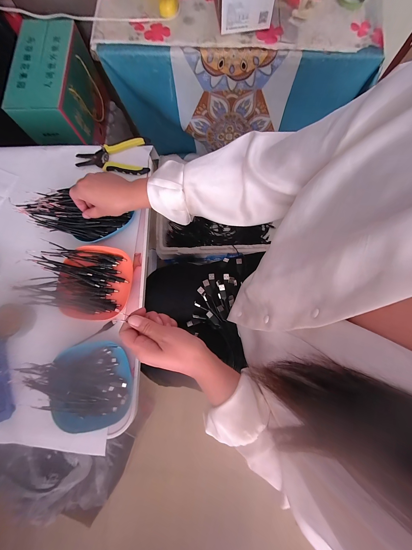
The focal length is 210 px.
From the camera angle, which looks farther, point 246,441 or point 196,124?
point 196,124

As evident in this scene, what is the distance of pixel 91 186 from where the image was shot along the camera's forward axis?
358 millimetres

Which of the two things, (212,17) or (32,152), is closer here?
(32,152)

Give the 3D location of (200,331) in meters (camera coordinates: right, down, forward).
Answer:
(-0.011, 0.124, 0.469)

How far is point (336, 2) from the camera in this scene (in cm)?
54.8

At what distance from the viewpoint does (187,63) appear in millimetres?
545

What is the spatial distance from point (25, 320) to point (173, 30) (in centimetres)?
76.2

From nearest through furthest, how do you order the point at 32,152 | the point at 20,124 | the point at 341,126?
the point at 341,126 → the point at 32,152 → the point at 20,124

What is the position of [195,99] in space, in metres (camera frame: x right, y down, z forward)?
(-0.030, -0.510, 0.622)

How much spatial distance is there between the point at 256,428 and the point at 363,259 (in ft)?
0.737

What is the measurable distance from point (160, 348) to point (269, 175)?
27.3cm

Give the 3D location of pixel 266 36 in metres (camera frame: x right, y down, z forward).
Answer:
(0.148, -0.586, 0.527)

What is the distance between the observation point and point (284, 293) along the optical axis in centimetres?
26.5

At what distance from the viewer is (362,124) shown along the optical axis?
18.6cm

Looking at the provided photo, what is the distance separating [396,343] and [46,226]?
53.3 centimetres

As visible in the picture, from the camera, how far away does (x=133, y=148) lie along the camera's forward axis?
48.2 centimetres

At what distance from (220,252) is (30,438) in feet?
2.211

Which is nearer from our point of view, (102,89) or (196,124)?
(196,124)

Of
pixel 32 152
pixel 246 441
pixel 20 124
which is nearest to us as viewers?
pixel 246 441

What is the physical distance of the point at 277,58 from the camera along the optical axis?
20.86 inches

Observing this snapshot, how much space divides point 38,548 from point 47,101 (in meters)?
1.690

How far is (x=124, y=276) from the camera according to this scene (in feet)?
1.388

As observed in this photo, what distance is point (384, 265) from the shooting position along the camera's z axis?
168 millimetres
